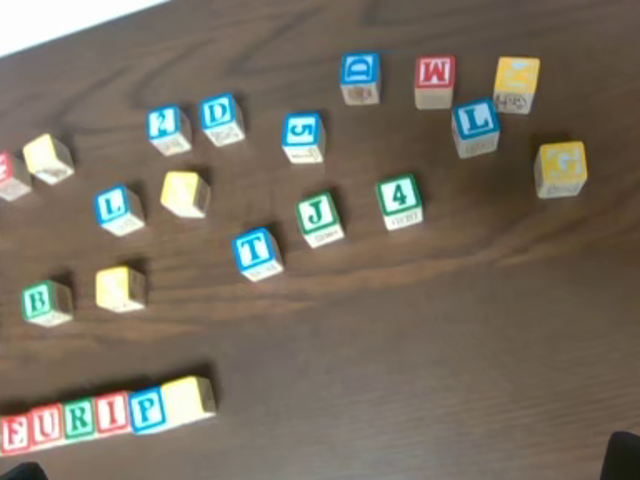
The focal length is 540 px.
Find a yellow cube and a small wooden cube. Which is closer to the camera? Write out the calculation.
Yellow cube: at (120, 282), depth ~ 45.5 cm
Small wooden cube: at (560, 169), depth ~ 39.3 cm
Compare the depths: 39.3 < 45.5
Closer: small wooden cube
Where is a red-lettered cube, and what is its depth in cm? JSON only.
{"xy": [5, 175], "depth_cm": 51.2}
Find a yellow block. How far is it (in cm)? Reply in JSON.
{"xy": [517, 69], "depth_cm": 41.8}
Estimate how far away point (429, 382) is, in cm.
40.9
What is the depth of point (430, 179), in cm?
44.5
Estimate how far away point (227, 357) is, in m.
0.450
